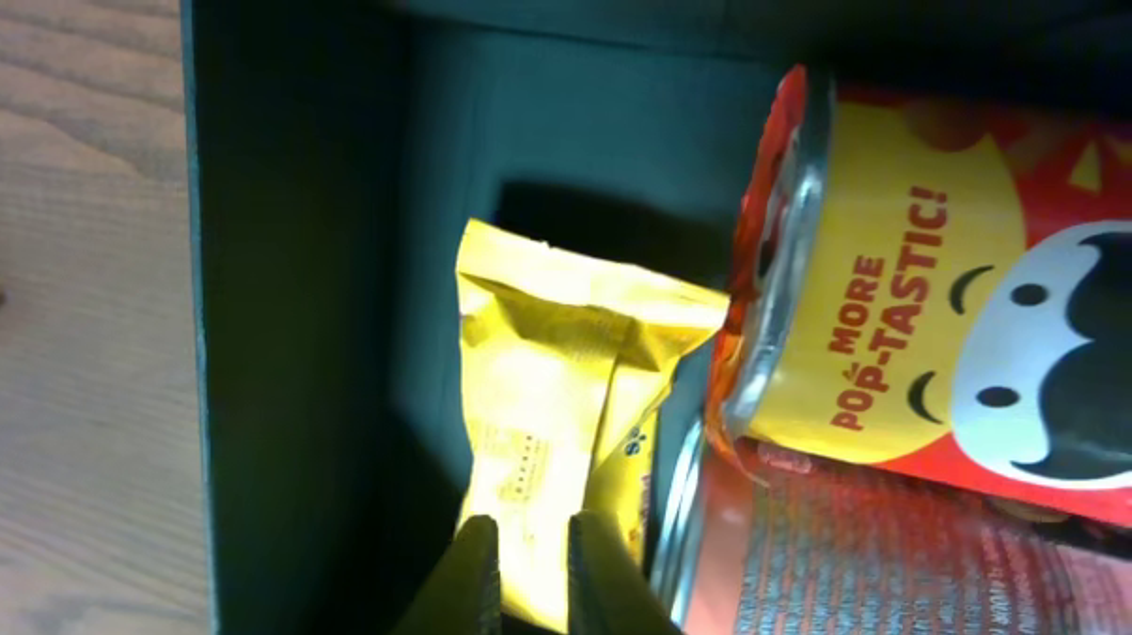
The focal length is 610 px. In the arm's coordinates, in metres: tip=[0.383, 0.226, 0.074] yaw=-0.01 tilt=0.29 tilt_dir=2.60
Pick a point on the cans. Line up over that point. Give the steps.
Cans: pixel (946, 357)
Where the gripper would land: (578, 431)
Error right in the image ≈ 0.057 m
Error up in the image ≈ 0.034 m
Image right, in the arm's axes = (cos(yaw), sin(yaw)) = (cos(-0.01), sin(-0.01)) = (1.000, -0.010)
Image up, in the arm's axes = (-sin(yaw), cos(yaw)) = (0.010, 1.000)
Move = error right · image right + error up · image up = 0.057 · (1.000, -0.010) + 0.034 · (0.010, 1.000) = (0.057, 0.033) m
Target = tip + move = (0.383, 0.226) + (0.057, 0.033) = (0.440, 0.259) m
Length of the move = √(0.057² + 0.033²) = 0.066 m
Lined up already (within 0.02 m)? 0.066 ≥ 0.02, so no
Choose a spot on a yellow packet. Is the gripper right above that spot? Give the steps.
Yellow packet: pixel (559, 406)
Where the gripper would land: (578, 431)
Error right in the image ≈ -0.005 m
Error up in the image ≈ 0.005 m
Image right, in the arm's axes = (cos(yaw), sin(yaw)) = (cos(-0.01), sin(-0.01)) = (1.000, -0.010)
Image up, in the arm's axes = (-sin(yaw), cos(yaw)) = (0.010, 1.000)
Move = error right · image right + error up · image up = -0.005 · (1.000, -0.010) + 0.005 · (0.010, 1.000) = (-0.005, 0.005) m
Target = tip + move = (0.383, 0.226) + (-0.005, 0.005) = (0.378, 0.231) m
Length of the move = √((-0.005)² + 0.005²) = 0.007 m
Lined up (within 0.02 m)? 0.007 < 0.02, so yes
